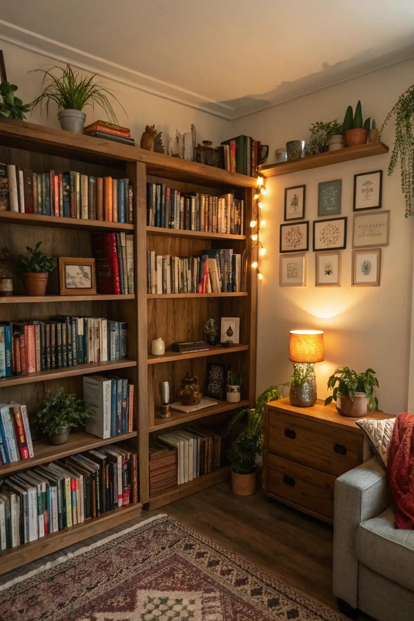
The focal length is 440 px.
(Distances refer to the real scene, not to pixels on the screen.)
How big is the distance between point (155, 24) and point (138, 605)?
2.69m

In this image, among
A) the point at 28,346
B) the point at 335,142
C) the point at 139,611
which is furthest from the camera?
the point at 335,142

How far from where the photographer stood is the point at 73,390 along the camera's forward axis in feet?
8.66

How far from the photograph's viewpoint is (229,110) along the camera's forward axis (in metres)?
3.26

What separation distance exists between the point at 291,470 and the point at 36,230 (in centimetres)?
204

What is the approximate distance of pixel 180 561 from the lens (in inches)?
87.6

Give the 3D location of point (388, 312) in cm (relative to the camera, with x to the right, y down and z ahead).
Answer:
(106, 1, 258)

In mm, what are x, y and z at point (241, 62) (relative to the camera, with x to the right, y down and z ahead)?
(195, -1419, 2535)

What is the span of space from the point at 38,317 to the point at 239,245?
152cm

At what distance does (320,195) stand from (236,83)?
34.9 inches

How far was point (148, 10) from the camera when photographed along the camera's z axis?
2.05 meters

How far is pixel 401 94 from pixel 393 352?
1462mm

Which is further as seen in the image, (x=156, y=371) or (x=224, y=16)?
(x=156, y=371)

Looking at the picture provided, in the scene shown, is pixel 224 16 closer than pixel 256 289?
Yes

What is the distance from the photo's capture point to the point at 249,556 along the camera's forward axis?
2.27 m

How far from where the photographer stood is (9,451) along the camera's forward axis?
2156 mm

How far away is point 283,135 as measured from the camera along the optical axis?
3.11 metres

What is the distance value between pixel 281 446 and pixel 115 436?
1.01 metres

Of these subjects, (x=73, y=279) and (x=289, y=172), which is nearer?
(x=73, y=279)

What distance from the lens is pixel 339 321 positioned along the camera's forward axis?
2824 millimetres

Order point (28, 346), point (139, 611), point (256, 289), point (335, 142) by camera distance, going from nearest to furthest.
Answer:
1. point (139, 611)
2. point (28, 346)
3. point (335, 142)
4. point (256, 289)

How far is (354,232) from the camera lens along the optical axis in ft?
8.90

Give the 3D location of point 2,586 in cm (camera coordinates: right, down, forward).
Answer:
(-94, 126, 203)
